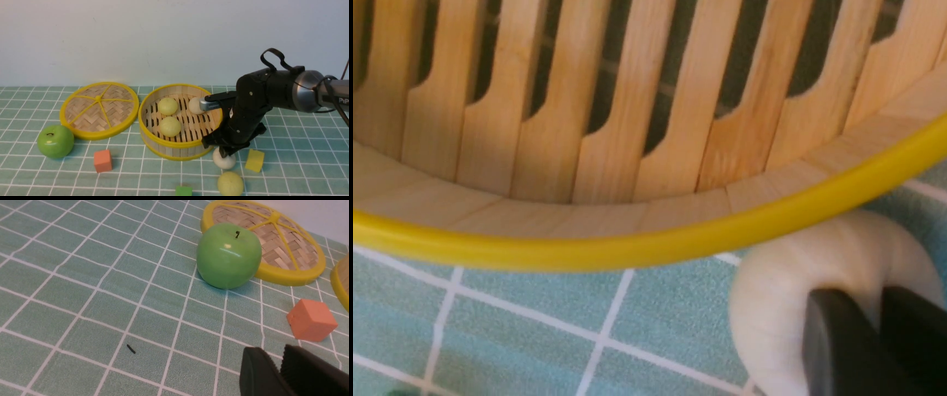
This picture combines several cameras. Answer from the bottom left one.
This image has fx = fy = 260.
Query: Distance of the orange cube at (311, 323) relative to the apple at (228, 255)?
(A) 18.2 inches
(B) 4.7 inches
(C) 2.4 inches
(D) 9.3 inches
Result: B
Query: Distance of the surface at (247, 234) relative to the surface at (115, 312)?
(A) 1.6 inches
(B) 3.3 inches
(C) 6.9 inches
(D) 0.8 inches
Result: C
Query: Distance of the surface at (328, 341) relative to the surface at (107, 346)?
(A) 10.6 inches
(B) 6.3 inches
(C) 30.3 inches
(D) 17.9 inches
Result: A
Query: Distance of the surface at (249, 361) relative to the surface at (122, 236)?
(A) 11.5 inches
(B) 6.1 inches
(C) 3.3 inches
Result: A
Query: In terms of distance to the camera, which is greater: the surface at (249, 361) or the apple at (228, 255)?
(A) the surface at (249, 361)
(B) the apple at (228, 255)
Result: B
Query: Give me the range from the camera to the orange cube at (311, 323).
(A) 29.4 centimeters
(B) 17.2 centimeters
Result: A
